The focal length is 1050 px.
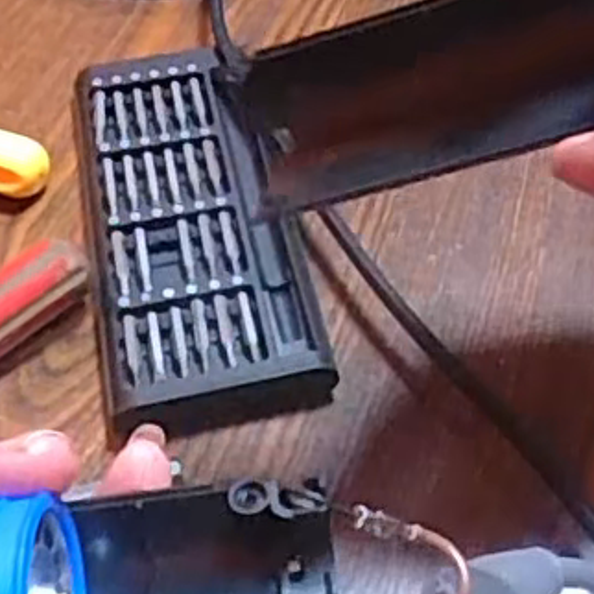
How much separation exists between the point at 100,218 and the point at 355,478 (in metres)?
0.124

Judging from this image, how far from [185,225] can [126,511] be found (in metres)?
0.187

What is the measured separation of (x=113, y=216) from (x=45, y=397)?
0.063 metres

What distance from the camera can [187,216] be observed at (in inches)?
13.79

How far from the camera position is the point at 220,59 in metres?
0.393

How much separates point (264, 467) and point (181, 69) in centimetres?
16.3

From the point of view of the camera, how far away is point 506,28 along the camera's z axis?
0.212m

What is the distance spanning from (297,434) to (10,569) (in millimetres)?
162

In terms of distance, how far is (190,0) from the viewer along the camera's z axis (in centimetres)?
44.4

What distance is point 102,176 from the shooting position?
1.200ft

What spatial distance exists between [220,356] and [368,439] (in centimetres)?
5.0

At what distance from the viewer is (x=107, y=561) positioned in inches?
6.60

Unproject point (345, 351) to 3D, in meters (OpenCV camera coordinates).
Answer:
(0.016, 0.017, 0.331)

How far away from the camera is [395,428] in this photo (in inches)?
12.30

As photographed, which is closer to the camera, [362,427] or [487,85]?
[487,85]

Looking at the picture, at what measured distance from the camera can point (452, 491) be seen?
0.304 metres

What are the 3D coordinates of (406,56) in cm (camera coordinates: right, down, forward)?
(2.3, -5.1, 21.9)

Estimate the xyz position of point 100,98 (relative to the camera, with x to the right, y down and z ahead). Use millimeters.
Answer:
(-71, -72, 387)

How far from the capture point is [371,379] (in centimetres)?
32.3

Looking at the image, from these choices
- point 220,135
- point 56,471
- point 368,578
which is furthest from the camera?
point 220,135

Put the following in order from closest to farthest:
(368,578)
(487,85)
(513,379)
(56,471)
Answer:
(56,471)
(487,85)
(368,578)
(513,379)
